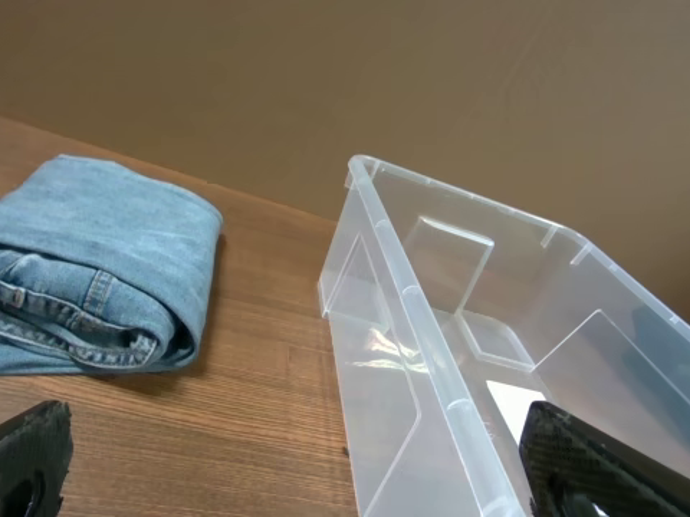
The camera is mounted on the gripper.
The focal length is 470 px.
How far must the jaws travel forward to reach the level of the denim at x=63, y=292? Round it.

Roughly 0.17 meters

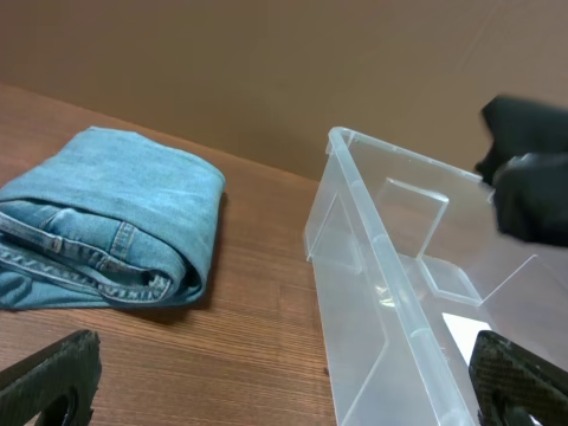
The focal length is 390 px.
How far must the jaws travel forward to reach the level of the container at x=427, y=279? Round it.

Roughly 0.33 meters

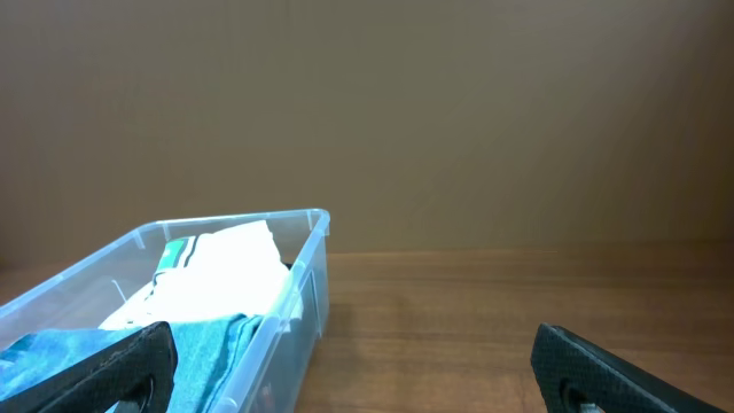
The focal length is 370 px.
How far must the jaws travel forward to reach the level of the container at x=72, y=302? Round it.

Roughly 0.24 meters

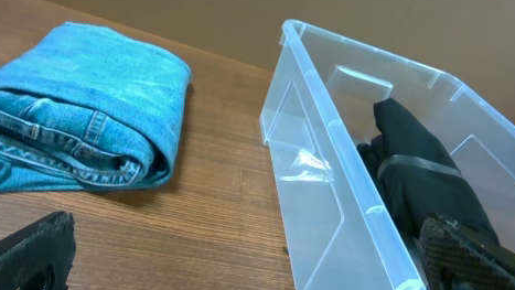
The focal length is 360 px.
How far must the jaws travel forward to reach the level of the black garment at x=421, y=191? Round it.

Roughly 0.17 meters

